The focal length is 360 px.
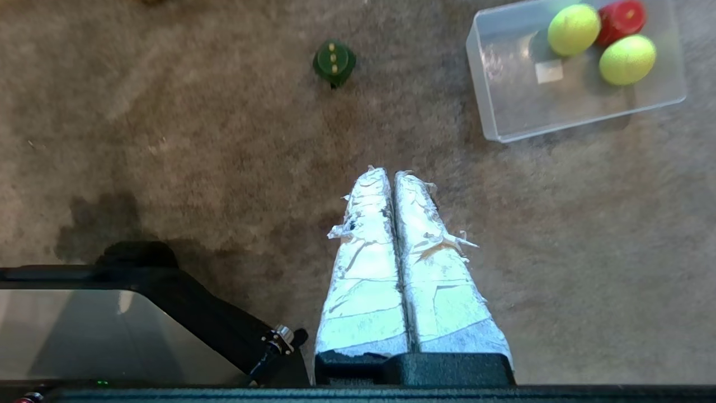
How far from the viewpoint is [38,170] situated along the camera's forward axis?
1.942ft

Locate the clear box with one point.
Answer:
(503,107)

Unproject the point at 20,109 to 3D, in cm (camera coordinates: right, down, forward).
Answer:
(-55.2, -15.7, 58.4)

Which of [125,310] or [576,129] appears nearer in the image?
[125,310]

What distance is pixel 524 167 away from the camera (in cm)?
58.3

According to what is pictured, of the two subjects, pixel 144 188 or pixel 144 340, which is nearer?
pixel 144 340

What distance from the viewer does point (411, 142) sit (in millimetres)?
580

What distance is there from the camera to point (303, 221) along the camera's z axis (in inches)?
23.36

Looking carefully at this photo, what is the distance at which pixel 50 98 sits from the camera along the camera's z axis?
0.58 m

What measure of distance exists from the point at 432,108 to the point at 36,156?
2.138 ft

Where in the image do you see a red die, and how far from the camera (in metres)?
(620,18), 0.517 metres

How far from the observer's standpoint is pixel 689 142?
22.90 inches

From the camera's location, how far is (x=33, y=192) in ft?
1.95

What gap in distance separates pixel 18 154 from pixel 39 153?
3.5cm

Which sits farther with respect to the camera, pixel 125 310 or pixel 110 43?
pixel 110 43

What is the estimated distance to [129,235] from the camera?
23.59 inches

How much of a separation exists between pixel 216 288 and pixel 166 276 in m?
0.23

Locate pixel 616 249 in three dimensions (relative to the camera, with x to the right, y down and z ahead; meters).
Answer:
(0.427, 0.073, 0.597)

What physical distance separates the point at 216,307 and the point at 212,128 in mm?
311

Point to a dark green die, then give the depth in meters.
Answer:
[334,61], 0.521 meters
